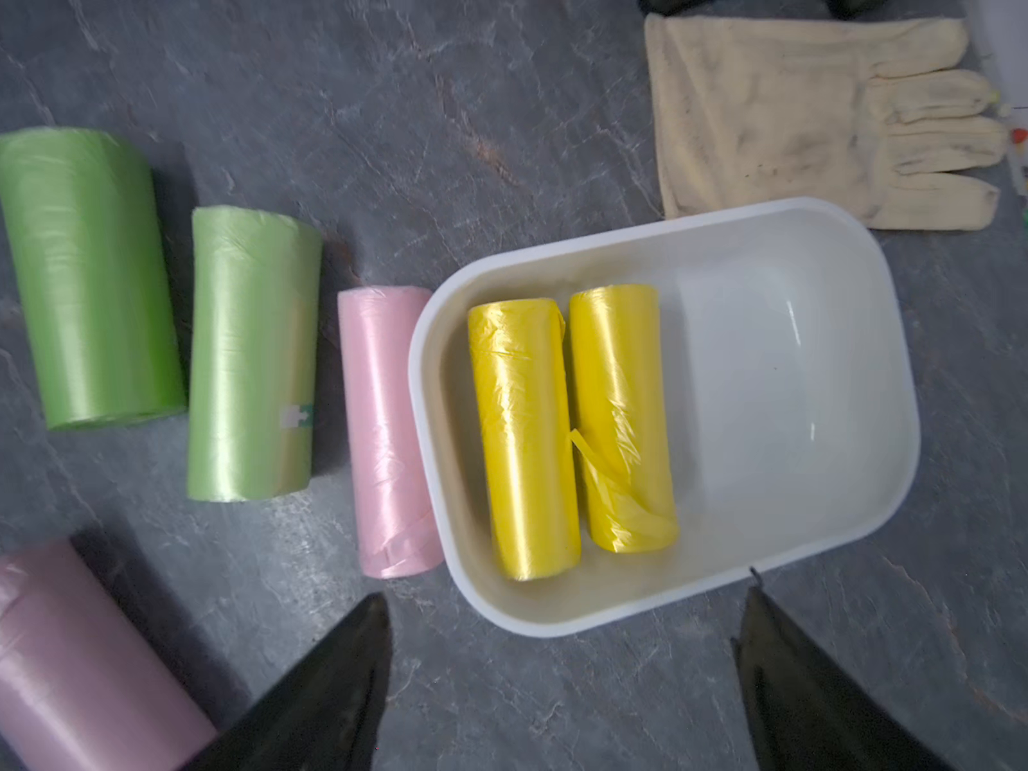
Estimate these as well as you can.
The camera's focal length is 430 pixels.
Relative to the green roll seen at (x=72, y=178), tell me if the pink trash-bag roll seen at (x=398, y=536) is right or left in the image.
right
For the white plastic storage box seen at (x=792, y=416), the stationary target, which direction must the green roll seen at (x=72, y=178) be moved horizontally in the image?
right
If the robot picked up the green roll seen at (x=72, y=178) and carried it over to the white plastic storage box seen at (x=792, y=416), would it move up or down in the image?
down
In this photo, would you say the white plastic storage box seen at (x=792, y=416) is down or up from the pink trash-bag roll seen at (x=398, y=536)?
up
With the gripper camera view in mind, would the white plastic storage box seen at (x=792, y=416) be wider than 130 mm? Reply YES or NO.
YES
